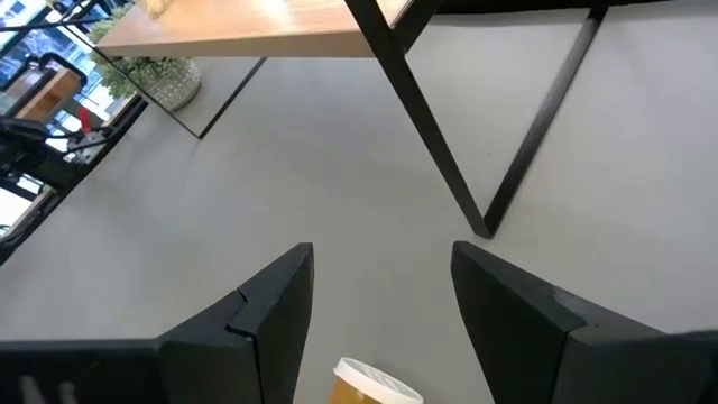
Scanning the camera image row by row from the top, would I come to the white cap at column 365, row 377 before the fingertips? No.
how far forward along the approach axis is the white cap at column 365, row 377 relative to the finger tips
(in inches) I'd say 1.5 inches.
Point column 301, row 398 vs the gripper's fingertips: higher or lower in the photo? Point column 301, row 398 is lower in the photo.
